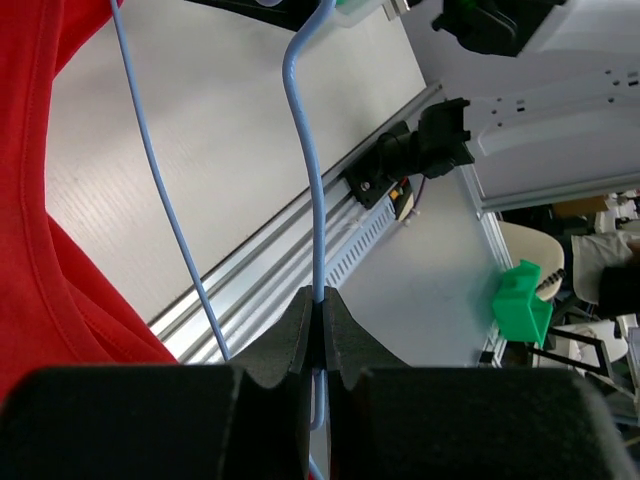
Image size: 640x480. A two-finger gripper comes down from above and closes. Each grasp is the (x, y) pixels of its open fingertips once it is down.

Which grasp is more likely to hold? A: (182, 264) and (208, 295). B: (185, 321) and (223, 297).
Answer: B

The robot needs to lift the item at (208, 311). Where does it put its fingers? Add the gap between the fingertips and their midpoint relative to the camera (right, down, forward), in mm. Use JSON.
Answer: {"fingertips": [[189, 306], [214, 293]], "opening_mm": 29, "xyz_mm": [-116, 51, 378]}

